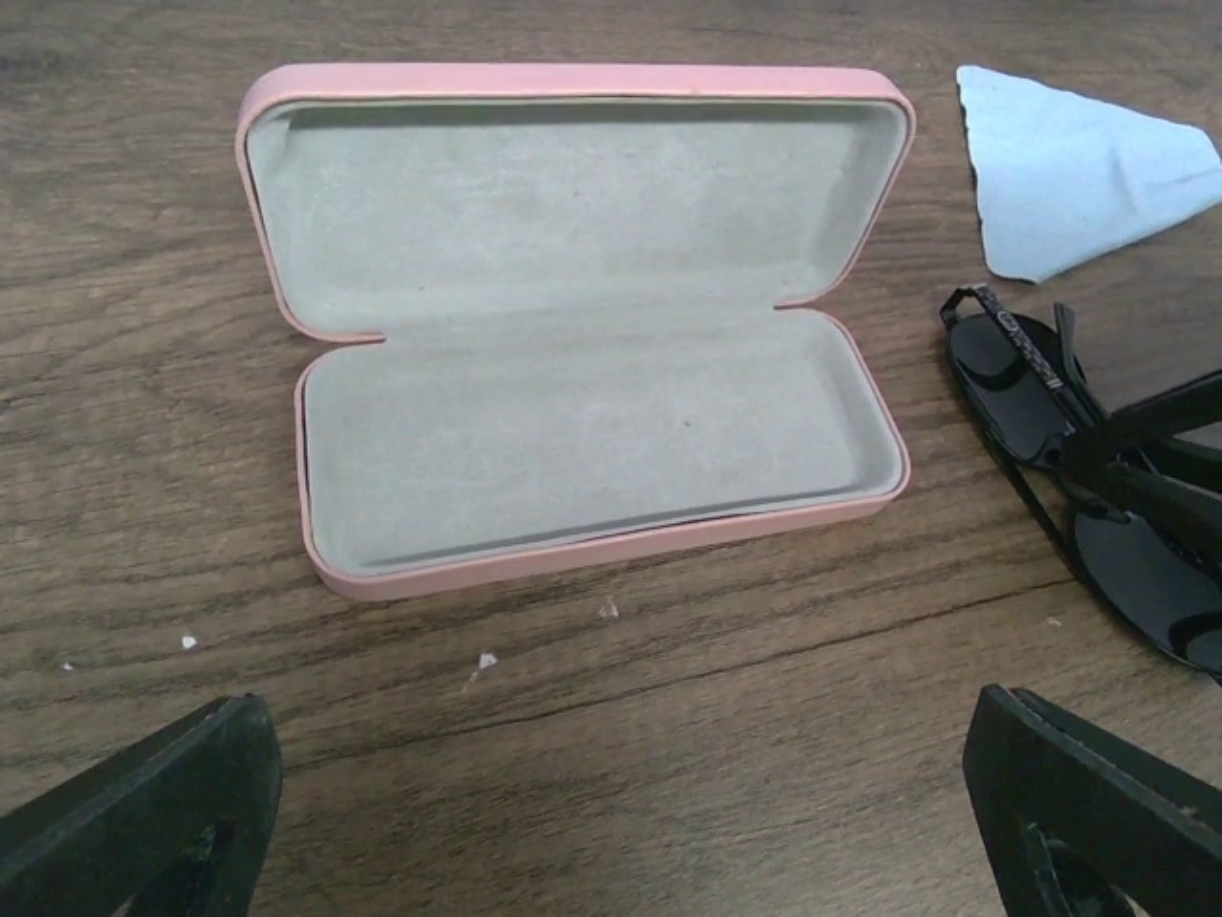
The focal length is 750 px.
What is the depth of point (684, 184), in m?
0.202
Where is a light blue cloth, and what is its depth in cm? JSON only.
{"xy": [1083, 176], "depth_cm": 32.6}
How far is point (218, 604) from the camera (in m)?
0.177
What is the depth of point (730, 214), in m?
0.214
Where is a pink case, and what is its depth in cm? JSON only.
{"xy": [548, 256], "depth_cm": 21.1}
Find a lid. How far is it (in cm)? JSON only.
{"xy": [422, 191], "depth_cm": 18.3}
